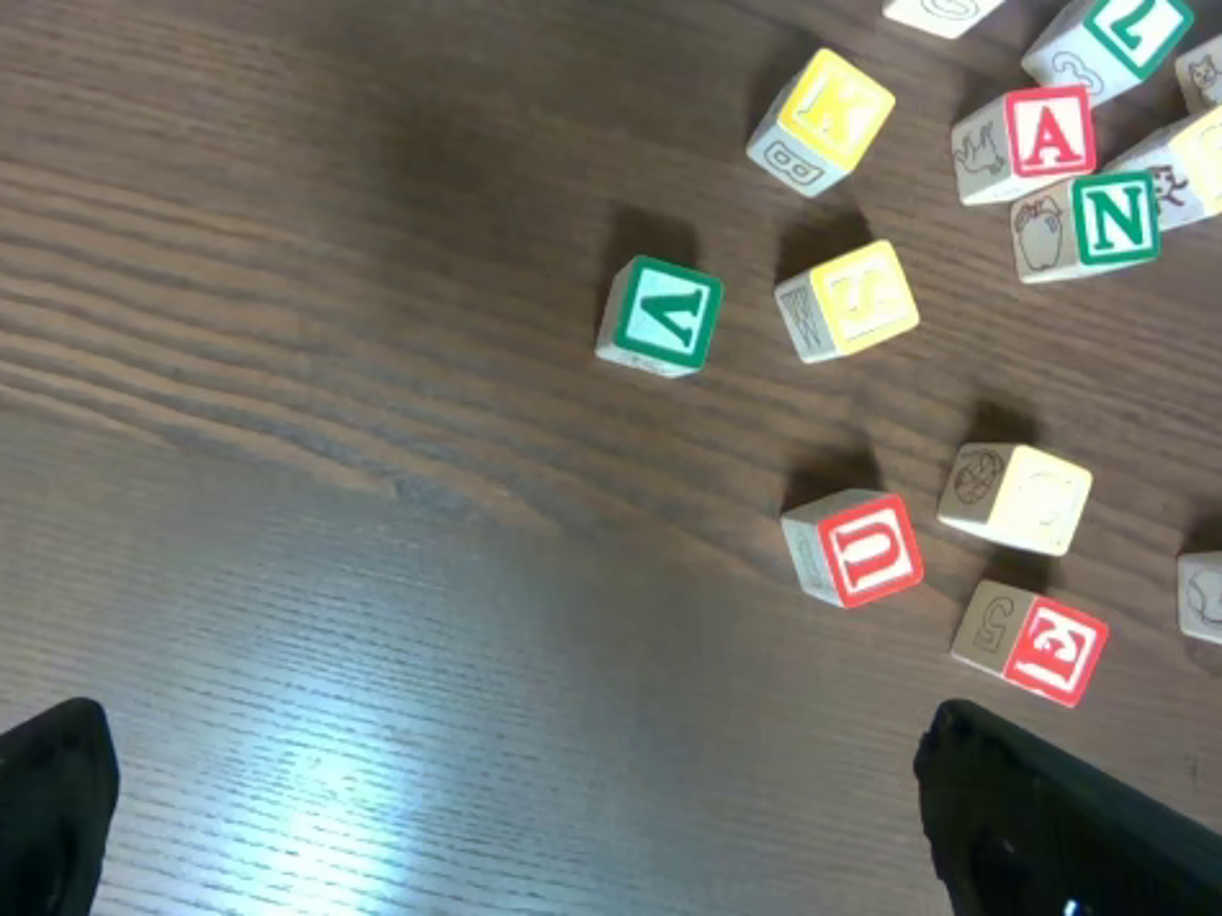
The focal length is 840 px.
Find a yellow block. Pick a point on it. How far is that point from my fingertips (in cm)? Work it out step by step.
Where the fingertips would meet: at (502, 750), depth ≈ 9.5 cm
Yellow block: at (839, 106), depth ≈ 26.6 cm
Forward = object depth - fingertip depth = 26.6 - 9.5 = 17.1 cm
Right of the fingertips ≈ 10.7 cm
Down from the fingertips ≈ -14.5 cm
Distance = √(forward² + right² + down²) = √(17.1² + 10.7² + (-14.5)²) = 24.8 cm
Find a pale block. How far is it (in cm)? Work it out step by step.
Pixel: (1014, 492)
Edge pixels: (999, 541), (1032, 449)
Size in the image = √((1032 - 999)² + (541 - 449)²) = 98 px
True size ≈ 3.2 cm
Depth = focal length × true size / size in the image = 840 × 3.2 / 98 = 27.4 cm
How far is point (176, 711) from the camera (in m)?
0.28
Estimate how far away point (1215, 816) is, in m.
0.31
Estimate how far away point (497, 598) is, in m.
0.29
